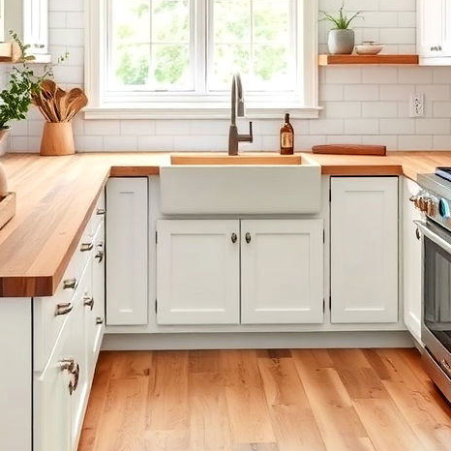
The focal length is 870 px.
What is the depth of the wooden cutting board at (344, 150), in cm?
452.3
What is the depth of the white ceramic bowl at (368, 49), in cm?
455.1
